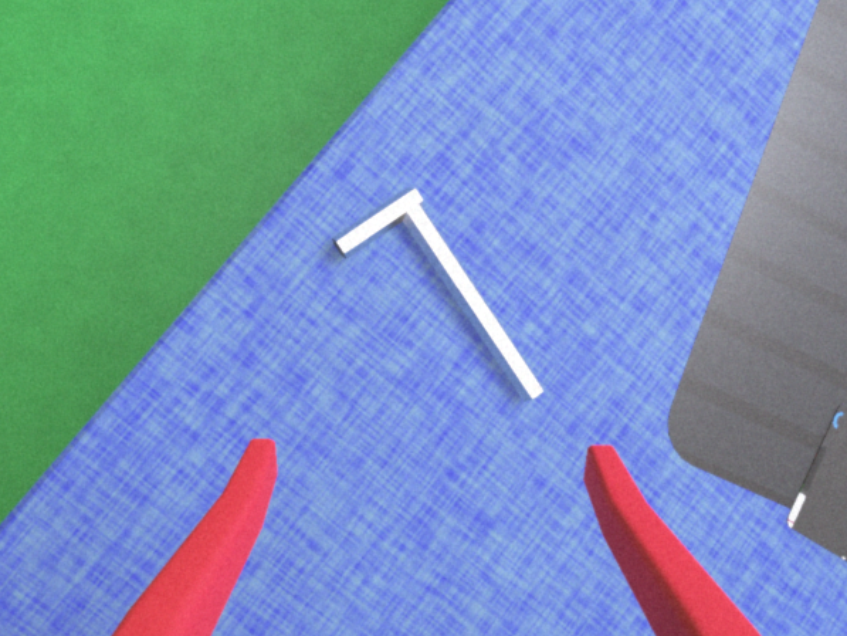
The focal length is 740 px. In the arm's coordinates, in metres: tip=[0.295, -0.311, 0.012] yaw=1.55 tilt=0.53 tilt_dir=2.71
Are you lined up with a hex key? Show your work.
Hex key: pixel (449, 273)
Where the gripper would land: (356, 420)
Offset right in the image ~ 0.030 m
Offset up in the image ~ 0.052 m
Image right, in the arm's axes = (cos(yaw), sin(yaw)) = (cos(1.55), sin(1.55)) = (0.021, 1.000)
Image up, in the arm's axes = (-sin(yaw), cos(yaw)) = (-1.000, 0.021)
Move = offset right * image right + offset up * image up = 0.030 * (0.021, 1.000) + 0.052 * (-1.000, 0.021) = (-0.051, 0.031) m
Target = tip + move = (0.295, -0.311) + (-0.051, 0.031) = (0.244, -0.280) m
Distance to move = sqrt((-0.051)**2 + 0.031**2) = 0.060 m
Lined up (within 0.02 m)? 0.060 >= 0.02, so no
